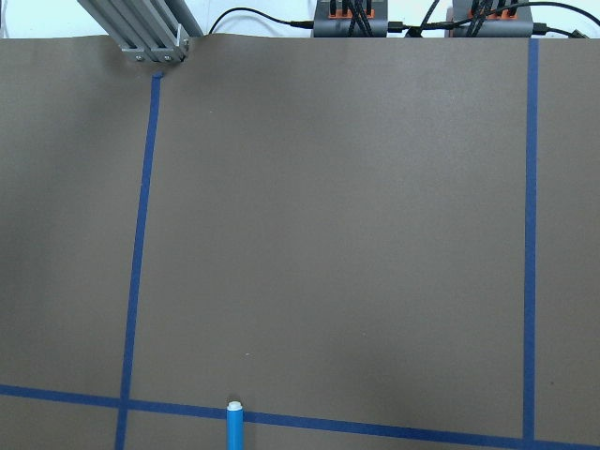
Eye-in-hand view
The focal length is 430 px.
Q1. depth of the spot at pixel (x=405, y=157)
(A) 17.6 inches
(B) 5.3 inches
(C) 9.6 inches
A1. A

Q2. how far is the spot at pixel (x=397, y=274) from the spot at pixel (x=250, y=90) in real life
(A) 2.4 inches
(B) 20.2 inches
(C) 4.8 inches
(D) 9.9 inches
A2. D

Q3. Give me the depth of the spot at pixel (x=70, y=201).
(A) 10.7 inches
(B) 18.9 inches
(C) 6.0 inches
A3. B

Q4. Would you say the spot at pixel (x=250, y=90) sits under 8 inches away from the camera?
(A) Yes
(B) No
A4. B

Q5. what is distance of the spot at pixel (x=397, y=274) to the camera
(A) 29.5 inches
(B) 17.0 inches
A5. B

Q6. the depth at the spot at pixel (x=233, y=261)?
(A) 32.0 inches
(B) 9.9 inches
(C) 17.7 inches
A6. C

Q7. The spot at pixel (x=148, y=268) is how far from the camera?
(A) 18.1 inches
(B) 30.4 inches
A7. A

